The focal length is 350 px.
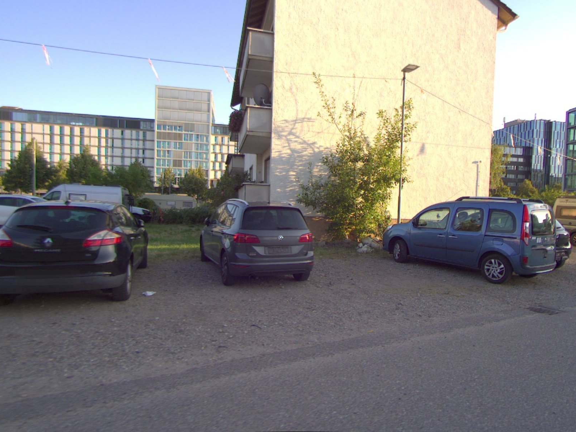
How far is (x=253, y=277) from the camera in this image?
7108mm

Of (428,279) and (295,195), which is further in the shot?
(295,195)

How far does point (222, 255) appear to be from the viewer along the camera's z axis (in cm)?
624

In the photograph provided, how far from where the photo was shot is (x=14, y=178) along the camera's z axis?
72.1 metres

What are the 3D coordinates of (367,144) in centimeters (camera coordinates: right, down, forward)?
(282, -243, 1247)

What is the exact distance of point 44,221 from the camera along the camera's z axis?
473cm

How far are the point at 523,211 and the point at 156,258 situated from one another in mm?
8526

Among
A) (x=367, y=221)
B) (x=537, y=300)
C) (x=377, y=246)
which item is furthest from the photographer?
(x=367, y=221)

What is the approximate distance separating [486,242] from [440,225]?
1.22m

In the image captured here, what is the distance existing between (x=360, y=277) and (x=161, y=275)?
4079mm

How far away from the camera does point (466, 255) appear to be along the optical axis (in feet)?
27.0

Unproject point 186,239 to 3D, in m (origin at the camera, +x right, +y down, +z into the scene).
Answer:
(-3.95, 0.90, 13.97)

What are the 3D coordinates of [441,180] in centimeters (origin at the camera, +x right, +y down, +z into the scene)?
(660, -147, 1501)

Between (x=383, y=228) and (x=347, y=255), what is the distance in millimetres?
2770

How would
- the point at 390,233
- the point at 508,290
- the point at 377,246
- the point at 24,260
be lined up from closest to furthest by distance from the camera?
the point at 24,260 → the point at 508,290 → the point at 390,233 → the point at 377,246

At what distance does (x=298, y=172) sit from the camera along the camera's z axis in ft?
44.9

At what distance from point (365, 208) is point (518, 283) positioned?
252 inches

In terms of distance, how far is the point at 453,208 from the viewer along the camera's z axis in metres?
8.73

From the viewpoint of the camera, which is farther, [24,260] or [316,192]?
[316,192]

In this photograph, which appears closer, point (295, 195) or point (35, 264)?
point (35, 264)

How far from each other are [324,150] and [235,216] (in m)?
8.16

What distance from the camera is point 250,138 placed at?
14.8m

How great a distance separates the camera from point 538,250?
24.9 feet
